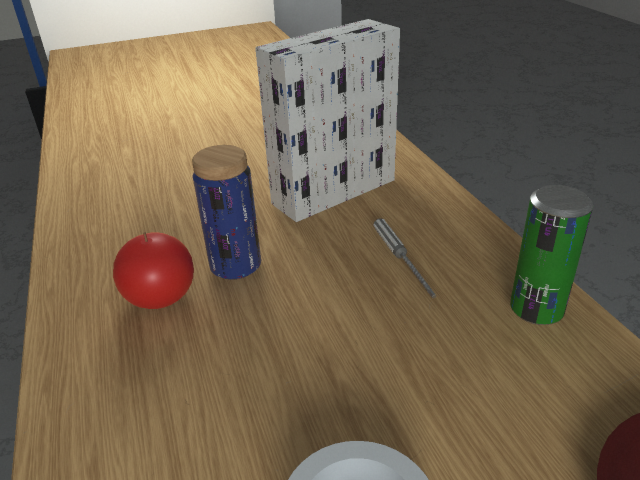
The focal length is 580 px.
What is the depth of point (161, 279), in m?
0.58
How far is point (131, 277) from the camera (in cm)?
57.6
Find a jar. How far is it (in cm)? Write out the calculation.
Pixel: (227, 211)
Edge pixels: (218, 145), (234, 279)
Size in pixels = √((234 − 218)² + (279 − 145)²) = 135 px
Actual size ≈ 14.8 cm
Depth = focal length × actual size ÷ size in pixels = 580 × 14.8 ÷ 135 = 63.6 cm
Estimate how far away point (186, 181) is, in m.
0.85
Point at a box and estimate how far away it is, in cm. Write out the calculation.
Pixel: (329, 114)
Edge pixels: (326, 29), (344, 201)
Size in pixels = √((344 − 326)² + (201 − 29)²) = 173 px
Actual size ≈ 21.9 cm
Depth = focal length × actual size ÷ size in pixels = 580 × 21.9 ÷ 173 = 73.4 cm
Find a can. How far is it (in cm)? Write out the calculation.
Pixel: (550, 253)
Edge pixels: (531, 322), (565, 186)
Size in pixels = √((565 − 531)² + (322 − 186)²) = 140 px
Actual size ≈ 13.7 cm
Depth = focal length × actual size ÷ size in pixels = 580 × 13.7 ÷ 140 = 56.8 cm
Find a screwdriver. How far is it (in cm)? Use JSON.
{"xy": [398, 249], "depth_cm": 66.9}
